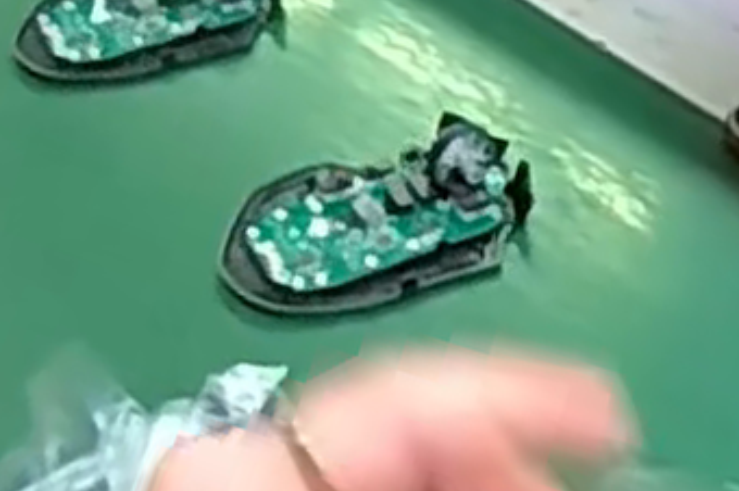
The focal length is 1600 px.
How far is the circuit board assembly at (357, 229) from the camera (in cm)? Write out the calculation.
Opposite edges: (223, 288), (531, 173)
Physical size: about 12.0 cm
Apparent size = sqrt((531 - 223)^2 + (288 - 173)^2) = 329 px
Distance = focal length * physical size / apparent size = 1600 * 12.0 / 329 = 58.4 cm
